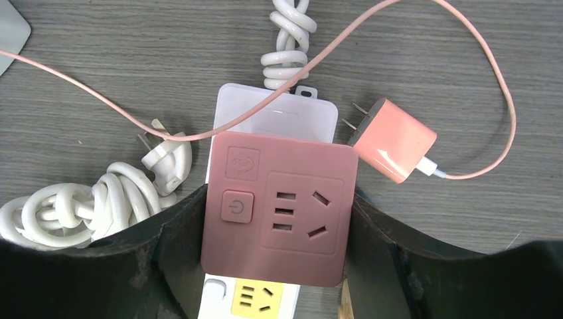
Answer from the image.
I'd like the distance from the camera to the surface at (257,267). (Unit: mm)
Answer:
116 millimetres
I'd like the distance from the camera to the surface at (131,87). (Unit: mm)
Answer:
215 millimetres
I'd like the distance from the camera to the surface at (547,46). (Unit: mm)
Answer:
198 millimetres
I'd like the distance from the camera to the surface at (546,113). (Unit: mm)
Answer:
205 millimetres
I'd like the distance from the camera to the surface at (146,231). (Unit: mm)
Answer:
85 millimetres
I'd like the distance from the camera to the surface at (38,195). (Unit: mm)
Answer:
186 millimetres
